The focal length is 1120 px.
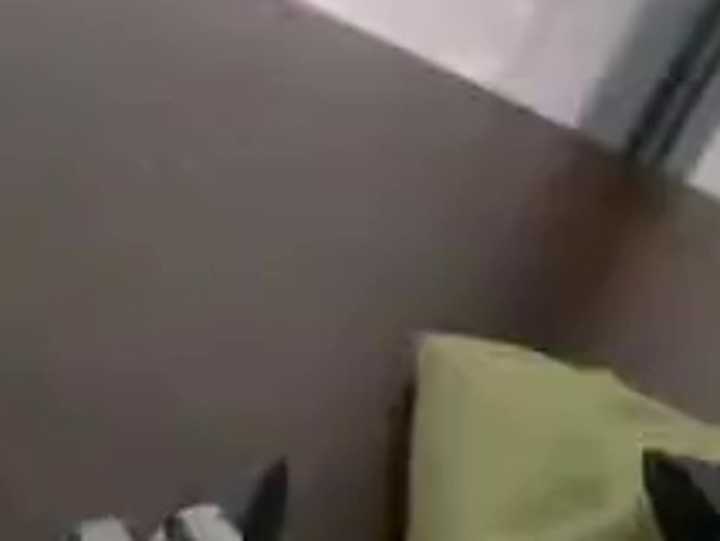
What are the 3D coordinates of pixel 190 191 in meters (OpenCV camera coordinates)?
(-0.050, -0.024, 0.337)

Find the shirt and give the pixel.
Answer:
[657, 417]

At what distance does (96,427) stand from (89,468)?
13 millimetres

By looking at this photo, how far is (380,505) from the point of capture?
0.246 metres

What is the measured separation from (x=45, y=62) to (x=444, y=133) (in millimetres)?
182

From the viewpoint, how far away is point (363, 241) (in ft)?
1.172

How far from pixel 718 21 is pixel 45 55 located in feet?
1.692

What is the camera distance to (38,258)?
10.78 inches

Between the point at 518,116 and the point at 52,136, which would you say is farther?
the point at 518,116

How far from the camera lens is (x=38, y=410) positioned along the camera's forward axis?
0.752ft

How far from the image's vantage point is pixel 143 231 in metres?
0.306

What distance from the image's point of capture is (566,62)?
76.1 centimetres

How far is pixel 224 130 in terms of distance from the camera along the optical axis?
1.273ft

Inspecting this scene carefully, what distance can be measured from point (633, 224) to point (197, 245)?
0.245 meters

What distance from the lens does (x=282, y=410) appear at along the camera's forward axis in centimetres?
26.2

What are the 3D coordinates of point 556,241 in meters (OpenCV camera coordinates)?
(0.077, -0.011, 0.430)

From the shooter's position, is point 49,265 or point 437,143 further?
point 437,143
